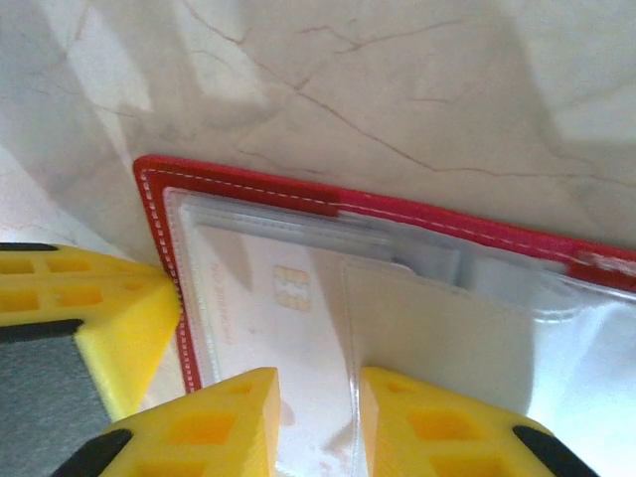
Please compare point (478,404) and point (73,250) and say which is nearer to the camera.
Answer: Point (478,404).
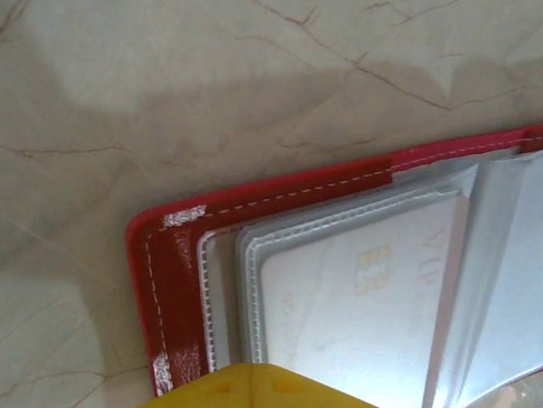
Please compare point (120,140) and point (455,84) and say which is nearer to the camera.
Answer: Point (120,140).
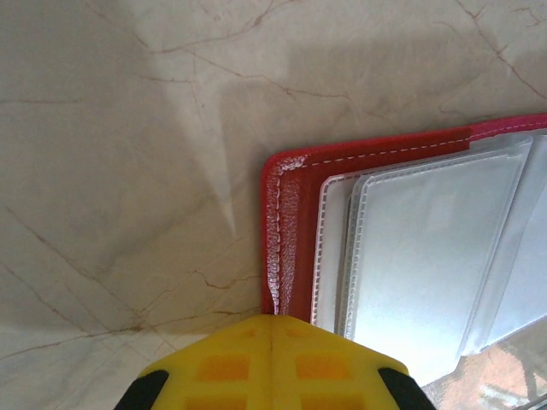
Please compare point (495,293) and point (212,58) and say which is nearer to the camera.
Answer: Point (212,58).
